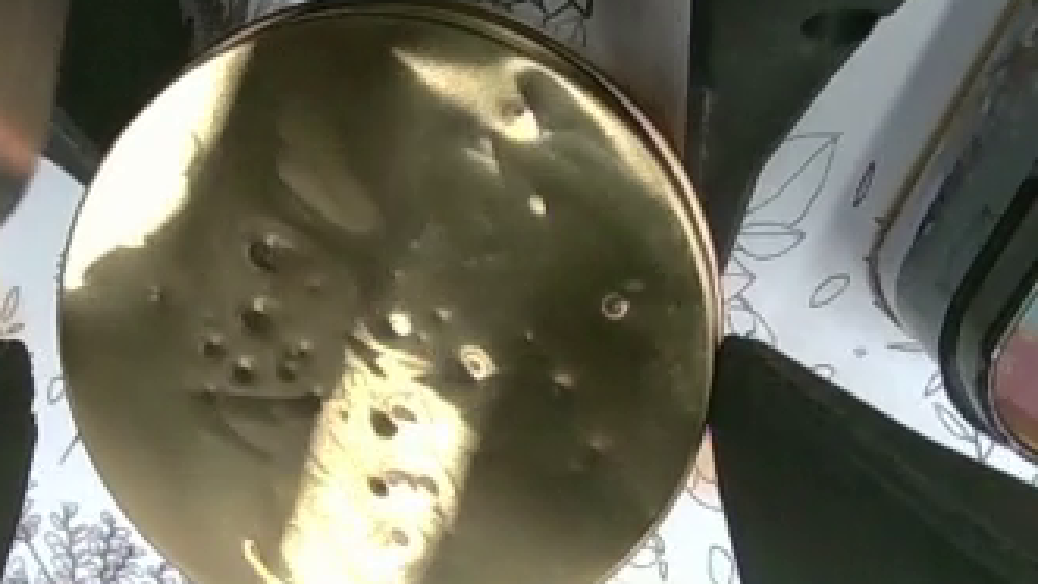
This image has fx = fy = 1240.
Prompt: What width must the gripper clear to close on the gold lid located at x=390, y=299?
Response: Approximately 7.9 cm

